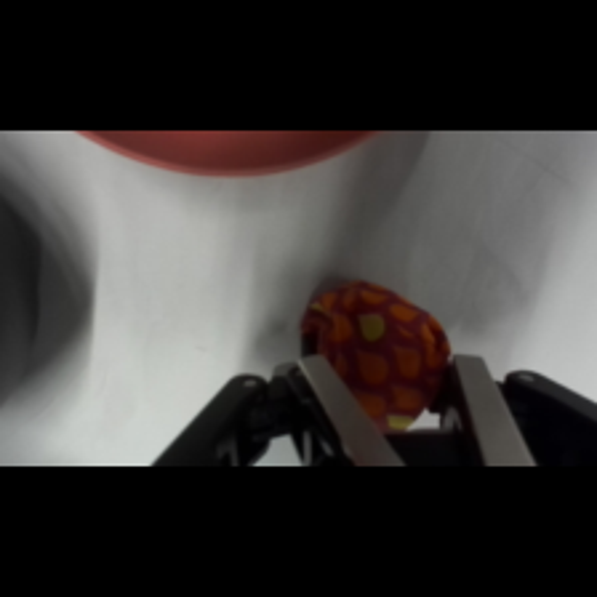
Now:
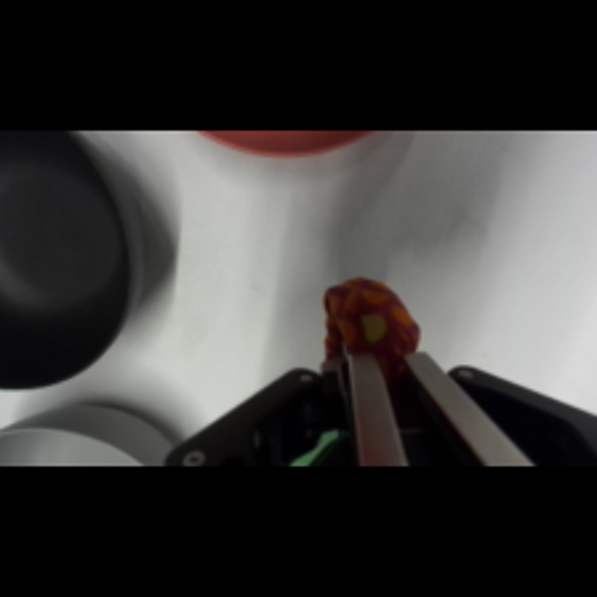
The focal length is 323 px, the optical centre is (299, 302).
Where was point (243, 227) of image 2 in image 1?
[183, 270]
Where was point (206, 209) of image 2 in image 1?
[132, 244]
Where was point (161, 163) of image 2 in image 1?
[68, 181]
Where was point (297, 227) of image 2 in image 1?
[256, 272]
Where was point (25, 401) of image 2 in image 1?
out of view
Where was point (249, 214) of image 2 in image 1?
[190, 252]
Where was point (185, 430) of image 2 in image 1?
hidden
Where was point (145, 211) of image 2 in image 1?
[47, 245]
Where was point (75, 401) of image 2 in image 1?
out of view
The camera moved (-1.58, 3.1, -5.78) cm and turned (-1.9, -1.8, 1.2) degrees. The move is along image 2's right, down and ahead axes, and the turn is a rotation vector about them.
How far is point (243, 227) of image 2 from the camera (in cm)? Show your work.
Match in image 1: (183, 270)
Lens distortion: small
Without the rotation = (183, 270) rotated by (1.9, 1.8, -1.2) degrees = (193, 262)
Parallax in x = 193 - 243 = -50 px
Pixels from centre = 193 - 299 = -106 px
Depth = (focal length · move right - pixels from centre · move ahead) / parallax = (323 · (-1.58) - (-106) · (-5.78)) / (-50) = (-510.34 - 612.68) / (-50) = -1123.02 / (-50) = 22.5 cm
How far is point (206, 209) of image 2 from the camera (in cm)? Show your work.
Match in image 1: (132, 244)
Lens distortion: small
Without the rotation = (132, 244) rotated by (1.9, 1.8, -1.2) degrees = (142, 237)
Parallax in x = 142 - 206 = -64 px
Pixels from centre = 142 - 299 = -157 px
Depth = (focal length · move right - pixels from centre · move ahead) / parallax = (323 · (-1.58) - (-157) · (-5.78)) / (-64) = (-510.34 - 907.46) / (-64) = -1417.8 / (-64) = 22.2 cm
